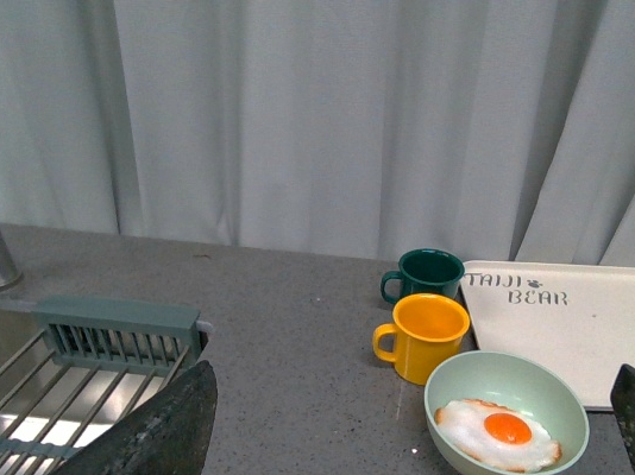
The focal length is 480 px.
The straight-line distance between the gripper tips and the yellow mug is 408 millimetres.
